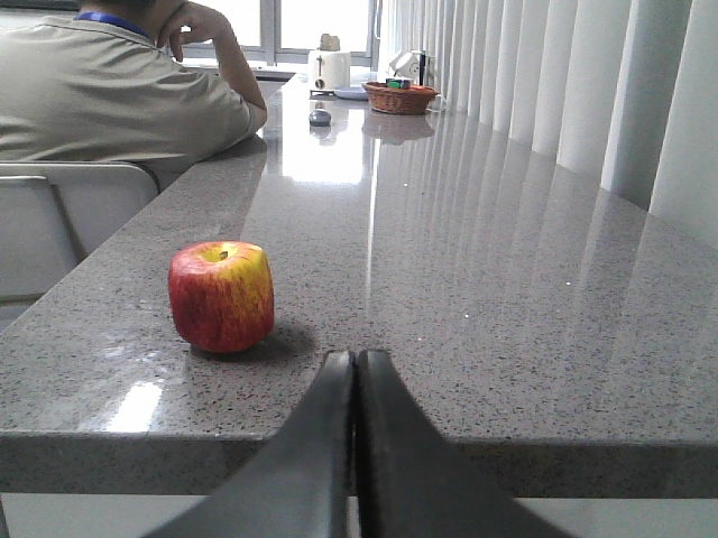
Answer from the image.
Q1. Camera-to-wicker basket at (401, 100) range? In mm, please. Number only.
A1. 1731

Q2. From the camera's point of view, is the white appliance at (328, 70) or the counter at (494, 281) farther away?
A2. white appliance

Q3. Compute the depth of the apple at (221, 296) in camera coordinates. In mm, please. Number only.
A3. 345

Q4. Can you tell me whether point (642, 57) or point (103, 293) is closer to the camera?
A4. point (103, 293)

Q5. Say the depth of point (30, 111). In mm, please. Number only.
A5. 817

Q6. Tell me the distance from the viewpoint to point (580, 283). In mm, please. Number only.
A6. 518

